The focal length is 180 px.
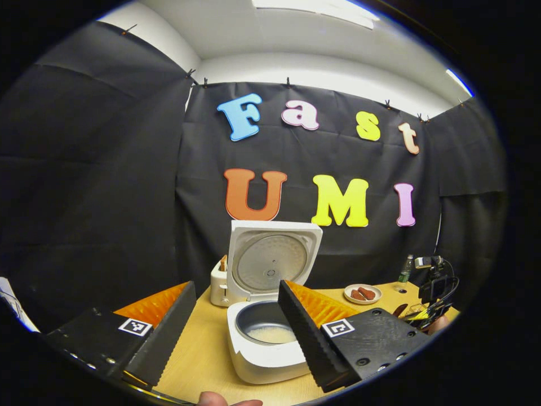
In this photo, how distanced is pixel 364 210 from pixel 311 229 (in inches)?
24.94

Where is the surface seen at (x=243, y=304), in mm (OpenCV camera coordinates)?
(-62, 301, 399)

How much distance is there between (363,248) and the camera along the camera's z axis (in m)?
0.857

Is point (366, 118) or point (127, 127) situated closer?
point (127, 127)

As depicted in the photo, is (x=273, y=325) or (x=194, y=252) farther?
(x=194, y=252)

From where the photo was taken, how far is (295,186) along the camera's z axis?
879 millimetres

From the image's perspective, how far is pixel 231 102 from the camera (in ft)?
2.834

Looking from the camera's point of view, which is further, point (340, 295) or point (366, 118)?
point (366, 118)

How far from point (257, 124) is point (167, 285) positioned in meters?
1.055

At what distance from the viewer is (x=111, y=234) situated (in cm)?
46.7

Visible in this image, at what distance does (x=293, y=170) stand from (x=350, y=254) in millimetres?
580

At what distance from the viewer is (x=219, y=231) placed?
81.8 centimetres

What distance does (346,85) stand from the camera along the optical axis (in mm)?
950

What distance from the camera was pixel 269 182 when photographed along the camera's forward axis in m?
0.867

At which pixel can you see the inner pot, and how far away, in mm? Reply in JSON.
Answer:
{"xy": [270, 327], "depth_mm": 393}

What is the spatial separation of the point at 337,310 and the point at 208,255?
32.71 inches

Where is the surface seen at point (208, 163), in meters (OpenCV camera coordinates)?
(-0.305, -0.227, 0.835)

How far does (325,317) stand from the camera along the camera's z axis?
85mm

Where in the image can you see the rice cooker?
(268, 350)
